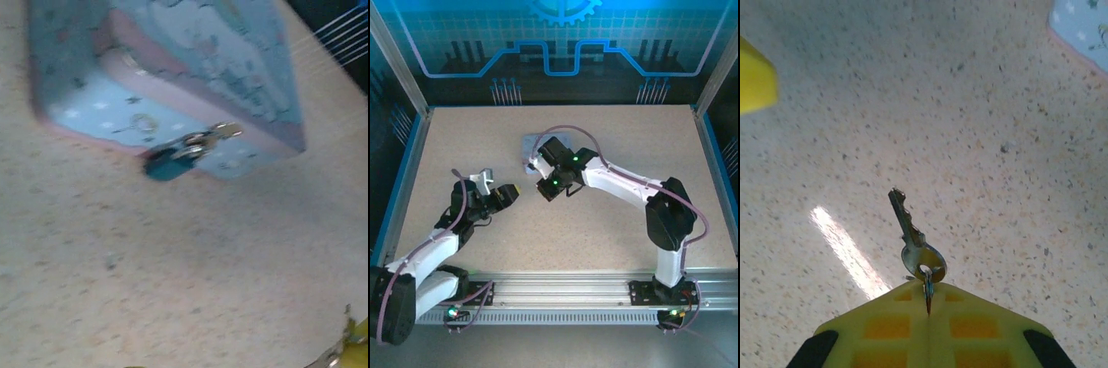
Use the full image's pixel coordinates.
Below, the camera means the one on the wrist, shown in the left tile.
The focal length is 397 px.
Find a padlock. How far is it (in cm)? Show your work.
Pixel: (171, 161)
Endpoints: (143, 171), (240, 132)
Span in pixels = sqrt((240 - 143)**2 + (171 - 132)**2) = 105 px
Actual span ~ 6.9 cm
Distance = focal length * actual span / span in pixels = 397 * 6.9 / 105 = 26.1 cm
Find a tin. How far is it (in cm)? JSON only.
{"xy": [206, 61], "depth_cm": 21.4}
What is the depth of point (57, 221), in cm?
20.3
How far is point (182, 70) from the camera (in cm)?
19.4
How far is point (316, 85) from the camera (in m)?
0.597
